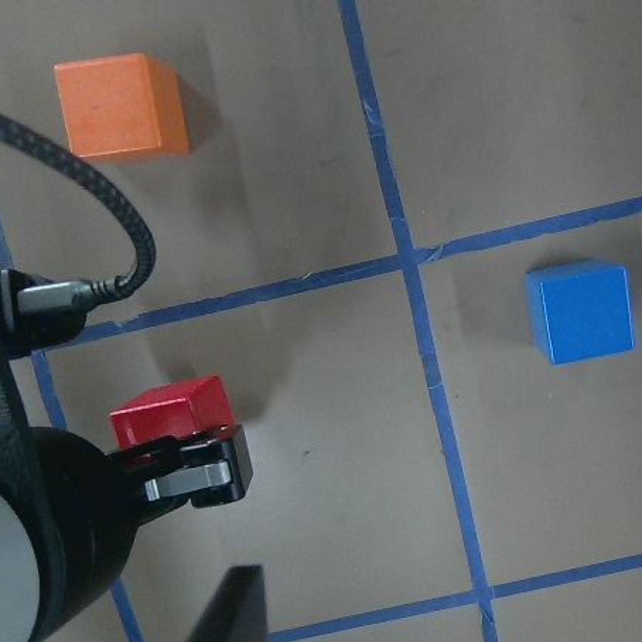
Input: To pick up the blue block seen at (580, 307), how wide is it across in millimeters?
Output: 59 millimeters.
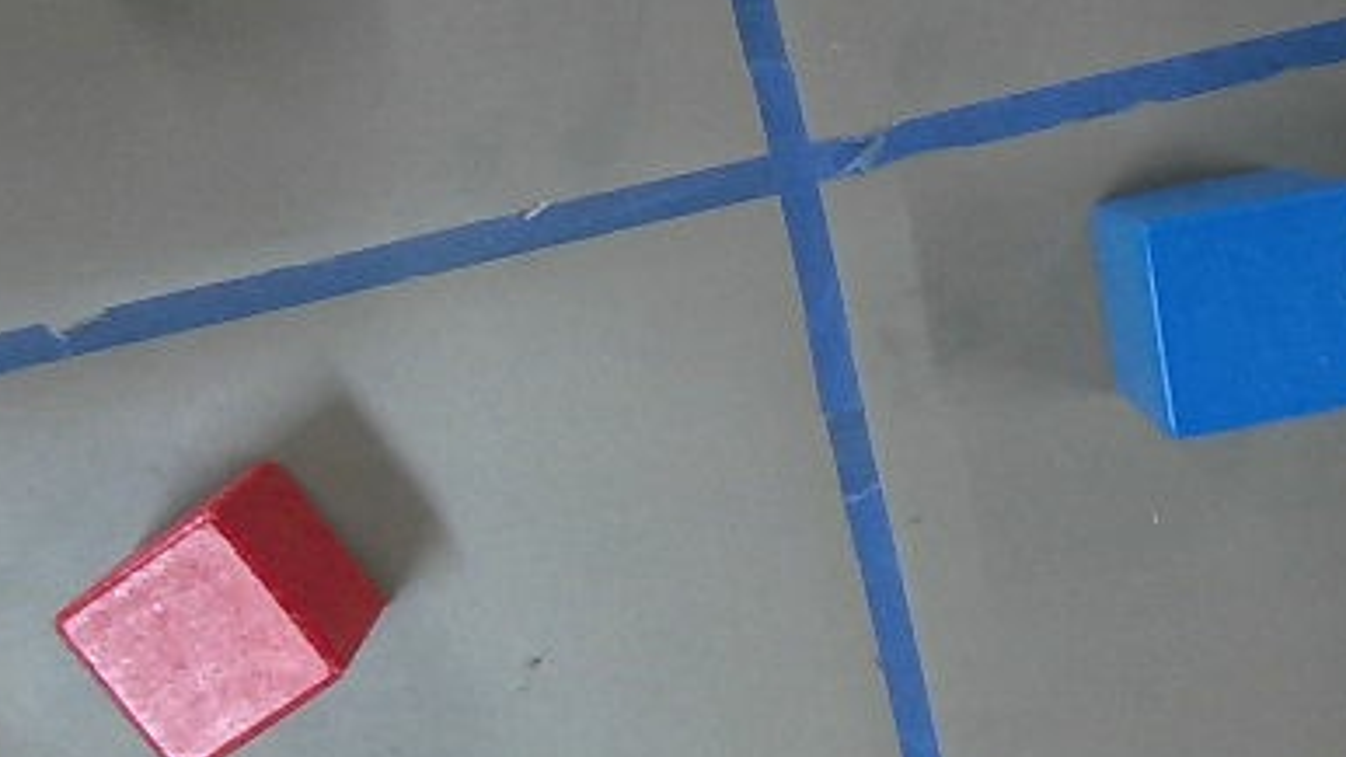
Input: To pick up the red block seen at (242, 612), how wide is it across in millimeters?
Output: 64 millimeters.
